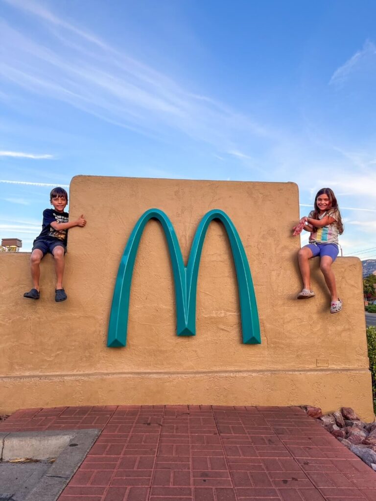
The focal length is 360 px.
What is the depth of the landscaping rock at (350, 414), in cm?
442.2
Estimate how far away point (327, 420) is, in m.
4.246
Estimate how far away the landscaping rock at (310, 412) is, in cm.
435.5
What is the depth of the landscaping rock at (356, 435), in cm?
384.2
